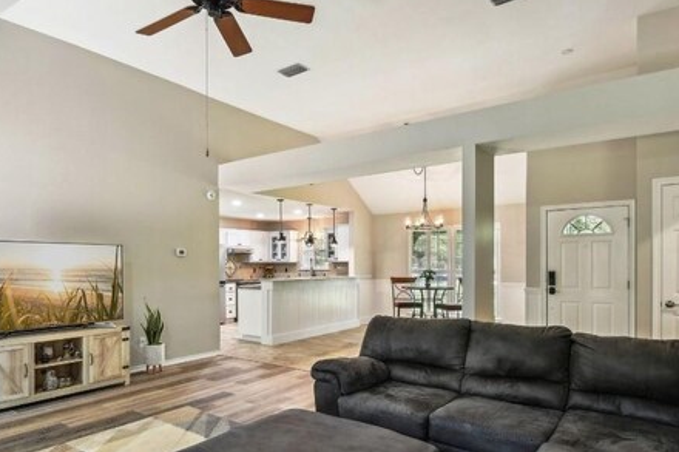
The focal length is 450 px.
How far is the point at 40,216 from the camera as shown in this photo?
4299 mm

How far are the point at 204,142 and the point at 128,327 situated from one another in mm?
2716

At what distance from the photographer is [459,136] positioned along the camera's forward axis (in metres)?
4.60

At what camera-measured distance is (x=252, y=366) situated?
214 inches

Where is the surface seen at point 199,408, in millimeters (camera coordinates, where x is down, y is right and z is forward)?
(1630, -1254, 3801)

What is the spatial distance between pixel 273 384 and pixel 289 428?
8.54 feet

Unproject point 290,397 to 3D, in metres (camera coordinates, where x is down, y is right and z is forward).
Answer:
(1.66, -0.48, 4.23)

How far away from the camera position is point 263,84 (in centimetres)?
590

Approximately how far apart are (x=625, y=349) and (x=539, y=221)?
3521 millimetres

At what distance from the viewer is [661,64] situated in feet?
15.7

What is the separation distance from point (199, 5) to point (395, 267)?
7.87 meters

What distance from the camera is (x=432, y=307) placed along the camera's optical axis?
30.2 feet

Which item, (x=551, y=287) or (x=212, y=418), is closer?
(x=212, y=418)

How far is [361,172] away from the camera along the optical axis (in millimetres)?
5581

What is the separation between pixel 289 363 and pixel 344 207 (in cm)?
447

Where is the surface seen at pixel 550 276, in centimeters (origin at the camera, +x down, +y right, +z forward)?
(66, 258, 598)

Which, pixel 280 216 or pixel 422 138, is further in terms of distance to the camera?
pixel 280 216

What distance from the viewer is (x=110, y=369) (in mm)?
4297

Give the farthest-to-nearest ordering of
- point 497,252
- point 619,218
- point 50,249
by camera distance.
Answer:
point 497,252
point 619,218
point 50,249

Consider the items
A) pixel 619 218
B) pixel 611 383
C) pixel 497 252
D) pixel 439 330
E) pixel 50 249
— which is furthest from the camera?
pixel 497 252

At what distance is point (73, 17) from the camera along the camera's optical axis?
165 inches

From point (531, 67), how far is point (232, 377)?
5010 mm
